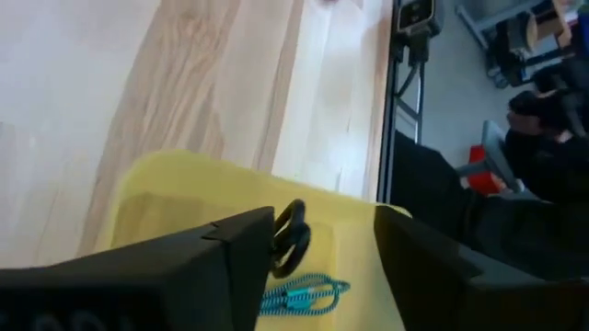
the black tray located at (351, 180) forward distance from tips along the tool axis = black tray not found
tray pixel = (175, 199)
